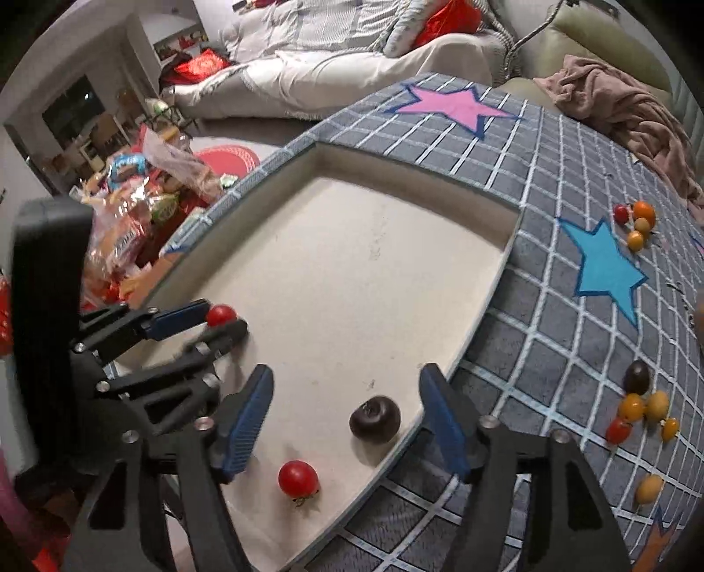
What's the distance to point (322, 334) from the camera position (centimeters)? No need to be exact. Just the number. 18
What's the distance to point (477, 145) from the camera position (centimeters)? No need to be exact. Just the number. 26
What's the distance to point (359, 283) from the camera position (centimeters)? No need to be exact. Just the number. 19
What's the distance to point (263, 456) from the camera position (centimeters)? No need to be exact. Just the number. 14
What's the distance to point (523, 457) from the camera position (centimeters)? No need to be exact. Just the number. 6
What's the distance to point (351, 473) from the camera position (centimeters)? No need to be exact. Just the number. 13
